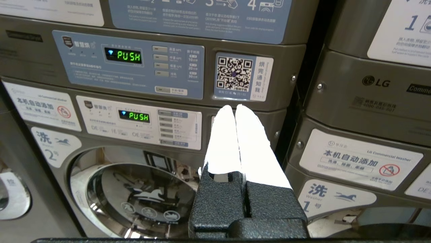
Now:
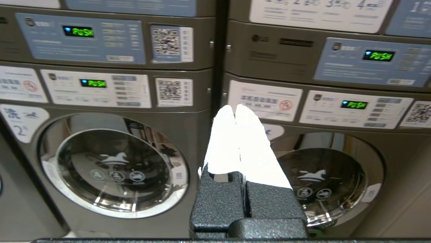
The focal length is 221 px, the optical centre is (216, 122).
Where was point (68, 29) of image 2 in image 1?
[111, 52]
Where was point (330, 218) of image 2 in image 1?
out of view
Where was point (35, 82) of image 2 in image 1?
[69, 108]
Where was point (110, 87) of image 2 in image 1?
[154, 123]
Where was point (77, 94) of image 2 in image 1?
[114, 126]
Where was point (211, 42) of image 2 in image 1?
[294, 77]
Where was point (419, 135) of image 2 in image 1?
out of view
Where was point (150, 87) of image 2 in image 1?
[203, 126]
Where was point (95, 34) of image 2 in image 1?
[143, 60]
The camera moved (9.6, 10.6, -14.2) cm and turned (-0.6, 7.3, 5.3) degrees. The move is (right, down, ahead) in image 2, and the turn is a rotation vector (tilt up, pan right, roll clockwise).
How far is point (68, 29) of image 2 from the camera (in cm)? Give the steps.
Same point in image 1: (111, 52)
Lens distortion: small
Without the rotation = (111, 52) rotated by (0.6, -7.3, -5.3) degrees = (67, 56)
Disparity in y = 56 - 29 = 27 px
Pixels from centre = 56 - 122 = -66 px
Depth = (focal length * move down - pixels from centre * move ahead) / disparity = (221 * 10.6 - (-66) * (-14.2)) / 27 = (2342.6 - 937.2) / 27 = 1405.4 / 27 = 52.1 cm
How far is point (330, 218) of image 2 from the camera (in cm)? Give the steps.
Same point in image 1: out of view, so can't triangulate
Estimated depth ≈ 88.9 cm
